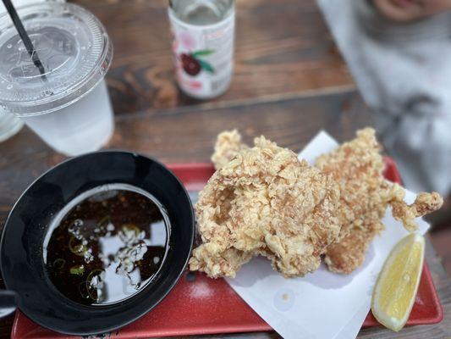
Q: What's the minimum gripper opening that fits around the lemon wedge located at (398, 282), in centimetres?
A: 2.7
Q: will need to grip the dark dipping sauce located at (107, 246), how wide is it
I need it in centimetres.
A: 9.3
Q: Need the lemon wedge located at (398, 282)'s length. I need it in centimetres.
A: 6.5
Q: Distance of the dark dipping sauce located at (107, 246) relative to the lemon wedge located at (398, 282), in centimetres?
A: 20.2
